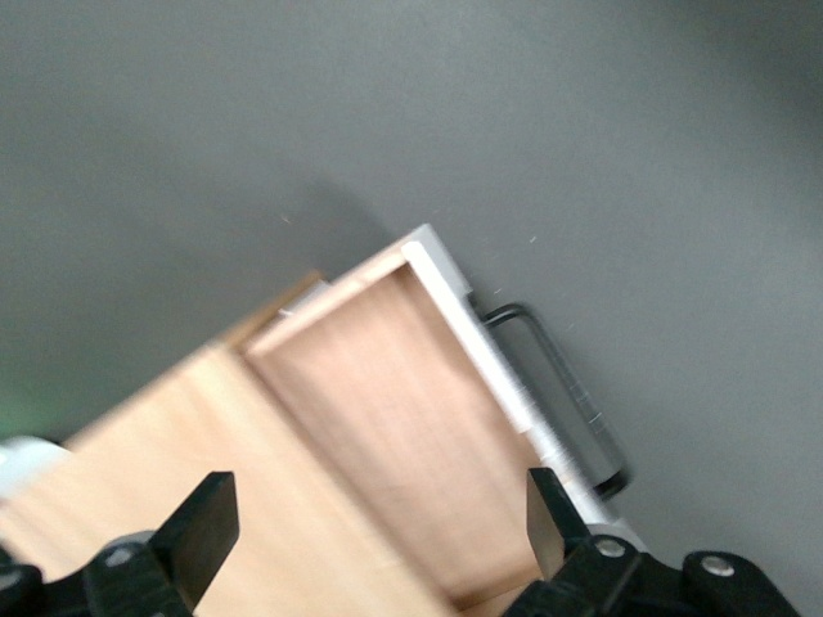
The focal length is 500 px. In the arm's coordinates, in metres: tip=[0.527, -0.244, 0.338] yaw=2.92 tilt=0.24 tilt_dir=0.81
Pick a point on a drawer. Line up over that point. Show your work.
Drawer: at (386, 424)
Where the gripper would land: (437, 313)
Gap right in the picture ≈ -0.041 m
Gap up in the picture ≈ -0.094 m
Picture right, in the arm's axes = (cos(yaw), sin(yaw)) = (cos(2.92), sin(2.92)) = (-0.976, 0.220)
Picture up, in the arm's axes = (-sin(yaw), cos(yaw)) = (-0.220, -0.976)
Move = gap right * picture right + gap up * picture up = -0.041 * (-0.976, 0.220) + (-0.094) * (-0.220, -0.976) = (0.061, 0.083) m
Target = tip + move = (0.527, -0.244) + (0.061, 0.083) = (0.588, -0.161) m
Distance to move = sqrt(0.061^2 + 0.083^2) = 0.103 m
Lined up before moving (within 0.02 m)? 0.103 >= 0.02, so no
